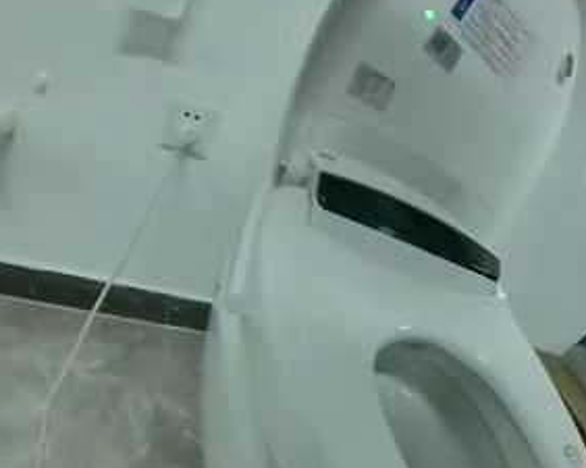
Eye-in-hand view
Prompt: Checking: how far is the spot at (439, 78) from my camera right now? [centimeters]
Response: 36.7 centimeters

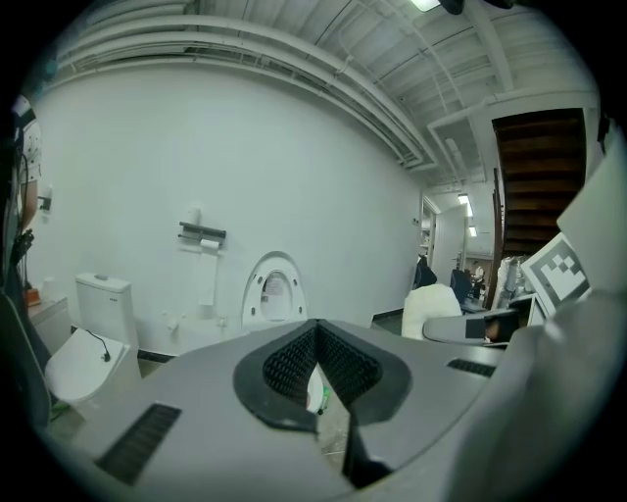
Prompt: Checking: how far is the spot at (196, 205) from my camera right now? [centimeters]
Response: 79.4 centimeters

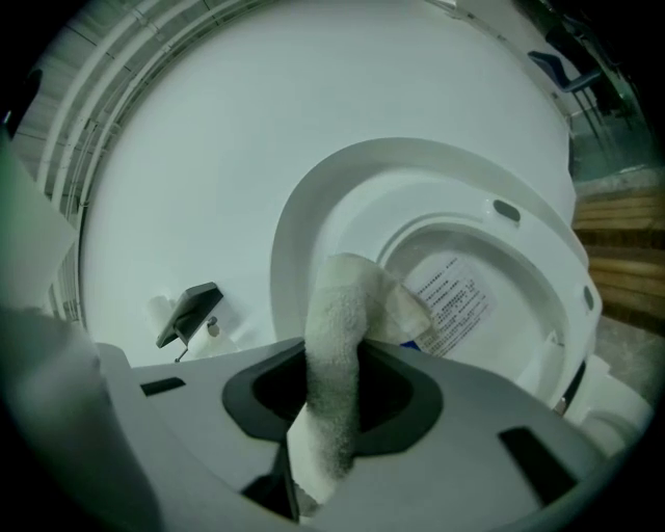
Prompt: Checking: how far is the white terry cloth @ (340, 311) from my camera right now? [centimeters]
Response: 9.0 centimeters

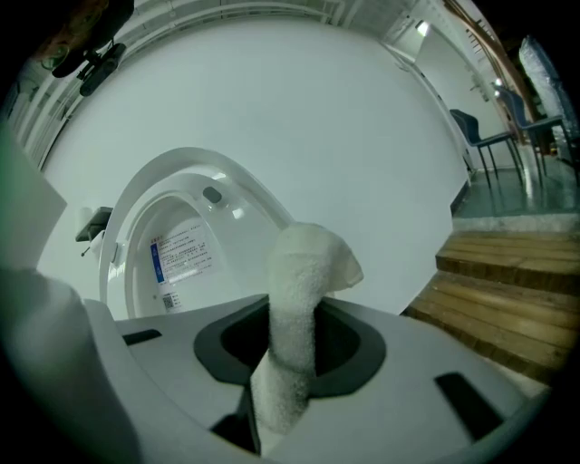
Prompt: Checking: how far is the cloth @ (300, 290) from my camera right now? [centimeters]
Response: 8.5 centimeters

